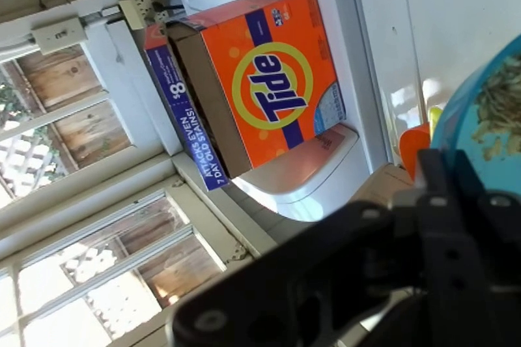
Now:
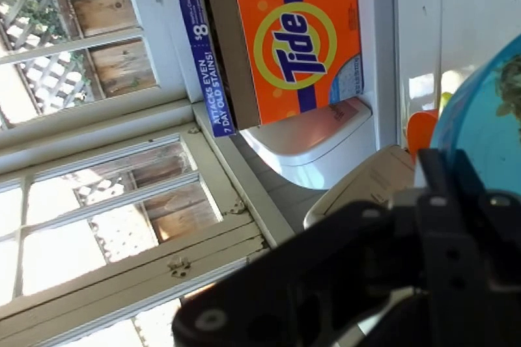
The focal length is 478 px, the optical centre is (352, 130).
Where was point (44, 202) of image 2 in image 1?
[34, 286]
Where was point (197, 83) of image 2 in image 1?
[173, 135]
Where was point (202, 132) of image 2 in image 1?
[187, 183]
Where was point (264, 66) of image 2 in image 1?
[245, 111]
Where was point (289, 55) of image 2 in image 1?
[268, 96]
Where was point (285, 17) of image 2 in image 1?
[258, 60]
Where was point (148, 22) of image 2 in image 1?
[112, 84]
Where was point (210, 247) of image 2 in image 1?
hidden
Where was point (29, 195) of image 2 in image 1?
[19, 282]
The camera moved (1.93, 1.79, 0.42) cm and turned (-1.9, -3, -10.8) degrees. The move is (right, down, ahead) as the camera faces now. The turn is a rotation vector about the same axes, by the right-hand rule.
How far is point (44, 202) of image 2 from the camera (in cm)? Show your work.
Match in image 1: (34, 286)
Lens distortion: small
Corrected for the turn = (34, 286) rotated by (1.9, 3, 10.8) degrees = (50, 207)
Parallax in x = 50 - 44 = 6 px, too small to triangulate
Estimated depth ≈ 124.2 cm
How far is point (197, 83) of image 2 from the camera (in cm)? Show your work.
Match in image 1: (173, 135)
Lens distortion: small
Corrected for the turn = (173, 135) rotated by (1.9, 3, 10.8) degrees = (204, 89)
Parallax in x = 204 - 197 = 7 px, too small to triangulate
Estimated depth ≈ 149.4 cm
